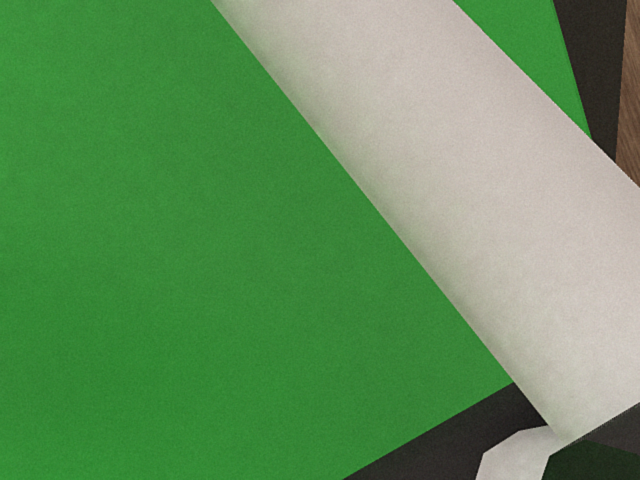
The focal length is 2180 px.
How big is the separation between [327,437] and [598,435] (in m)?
0.39

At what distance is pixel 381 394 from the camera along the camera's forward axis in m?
0.88

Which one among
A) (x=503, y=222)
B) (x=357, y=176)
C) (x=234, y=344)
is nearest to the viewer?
(x=503, y=222)

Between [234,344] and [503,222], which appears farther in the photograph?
[234,344]

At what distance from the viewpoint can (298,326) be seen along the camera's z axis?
0.91 metres

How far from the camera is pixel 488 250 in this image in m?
0.57

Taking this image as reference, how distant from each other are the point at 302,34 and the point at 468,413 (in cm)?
13.4

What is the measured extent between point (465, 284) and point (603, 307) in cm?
5.6

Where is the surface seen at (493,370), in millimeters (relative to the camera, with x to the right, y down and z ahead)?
(71, 53, 888)

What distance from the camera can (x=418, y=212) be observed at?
59.9cm

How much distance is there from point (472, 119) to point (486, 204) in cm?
3.4

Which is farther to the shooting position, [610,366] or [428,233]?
[428,233]

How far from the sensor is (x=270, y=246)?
95.5 cm

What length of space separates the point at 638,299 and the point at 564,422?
0.118 feet

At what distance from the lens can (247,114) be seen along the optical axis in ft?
3.39

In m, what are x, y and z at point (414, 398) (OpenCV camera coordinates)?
(0.038, 0.064, 0.876)

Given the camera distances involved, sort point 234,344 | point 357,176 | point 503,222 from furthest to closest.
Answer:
point 234,344 > point 357,176 > point 503,222

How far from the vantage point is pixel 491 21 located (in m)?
1.09

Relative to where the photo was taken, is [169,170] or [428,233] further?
[169,170]

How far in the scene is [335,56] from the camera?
0.65 metres

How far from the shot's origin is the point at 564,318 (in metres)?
0.54

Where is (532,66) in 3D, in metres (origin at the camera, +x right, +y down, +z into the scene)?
(0.103, -0.084, 1.059)

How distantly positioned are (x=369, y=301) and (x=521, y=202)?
0.36m
